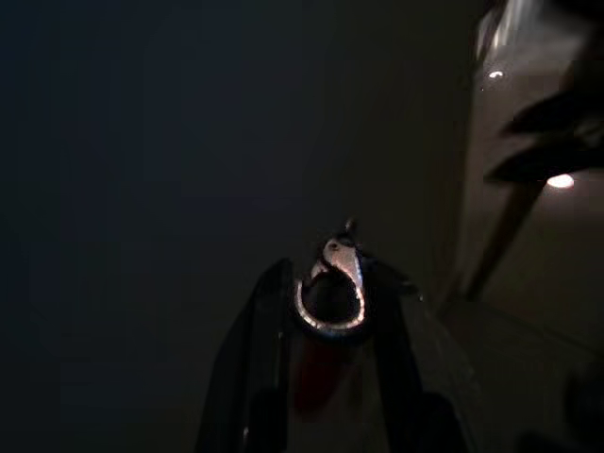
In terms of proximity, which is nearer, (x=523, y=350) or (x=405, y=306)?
(x=405, y=306)

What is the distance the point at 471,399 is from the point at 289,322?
3.9 cm

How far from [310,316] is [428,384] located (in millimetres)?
38

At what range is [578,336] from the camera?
2.731 ft

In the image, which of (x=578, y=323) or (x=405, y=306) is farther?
(x=578, y=323)

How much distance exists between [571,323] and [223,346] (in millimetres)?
1004

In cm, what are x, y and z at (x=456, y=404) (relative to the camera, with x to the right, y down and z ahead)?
(2.6, 3.0, 6.3)

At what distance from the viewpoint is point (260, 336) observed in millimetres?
77

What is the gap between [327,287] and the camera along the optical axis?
109mm

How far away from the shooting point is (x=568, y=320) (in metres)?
0.849

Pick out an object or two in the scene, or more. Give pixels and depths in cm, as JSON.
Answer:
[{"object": "silver clasp", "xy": [332, 289], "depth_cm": 10.8}]

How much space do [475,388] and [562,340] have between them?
0.968 metres

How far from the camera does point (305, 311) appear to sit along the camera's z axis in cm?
9.9

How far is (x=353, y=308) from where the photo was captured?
0.098 metres

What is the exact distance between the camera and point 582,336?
832 millimetres

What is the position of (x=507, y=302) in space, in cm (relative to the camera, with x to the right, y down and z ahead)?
(48.0, 18.0, 88.5)

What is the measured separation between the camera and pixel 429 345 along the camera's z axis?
73 millimetres
